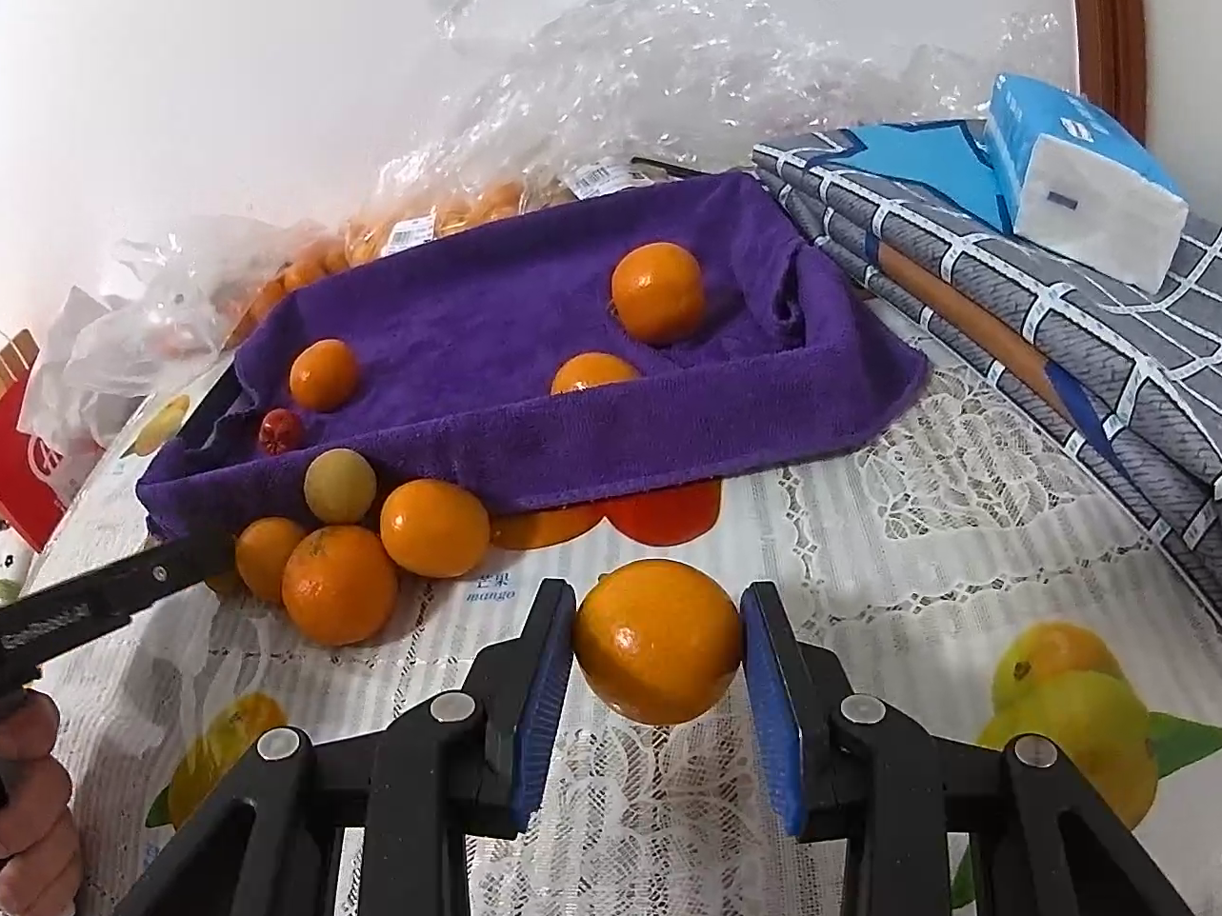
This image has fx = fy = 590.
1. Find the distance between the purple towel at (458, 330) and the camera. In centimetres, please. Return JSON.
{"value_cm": 31}
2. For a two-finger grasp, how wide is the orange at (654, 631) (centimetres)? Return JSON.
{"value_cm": 3}
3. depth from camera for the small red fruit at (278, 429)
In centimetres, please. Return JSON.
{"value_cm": 24}
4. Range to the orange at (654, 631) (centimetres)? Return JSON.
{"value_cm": 10}
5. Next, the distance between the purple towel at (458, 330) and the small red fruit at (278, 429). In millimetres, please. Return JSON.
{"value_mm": 114}
